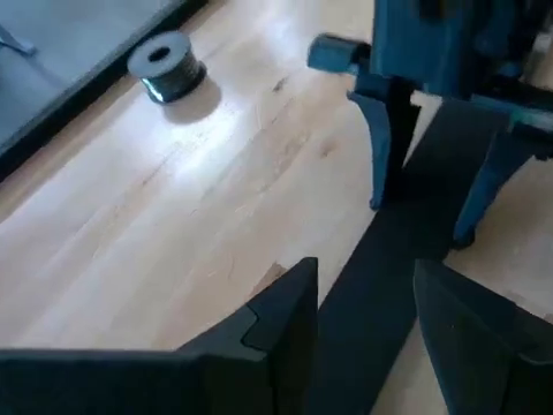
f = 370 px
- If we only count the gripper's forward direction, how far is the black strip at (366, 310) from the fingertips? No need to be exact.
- 9 cm
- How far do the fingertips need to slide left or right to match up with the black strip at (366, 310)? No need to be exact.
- right: 1 cm
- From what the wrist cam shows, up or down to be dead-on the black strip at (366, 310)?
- down
